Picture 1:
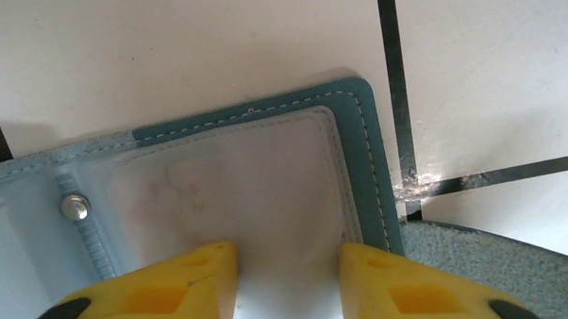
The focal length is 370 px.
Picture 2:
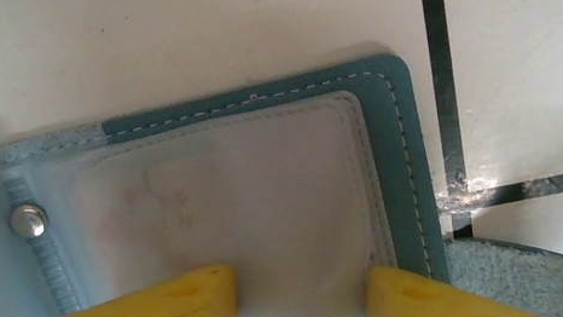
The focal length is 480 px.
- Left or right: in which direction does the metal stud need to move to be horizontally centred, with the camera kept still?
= right
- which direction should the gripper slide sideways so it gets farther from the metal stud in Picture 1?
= right
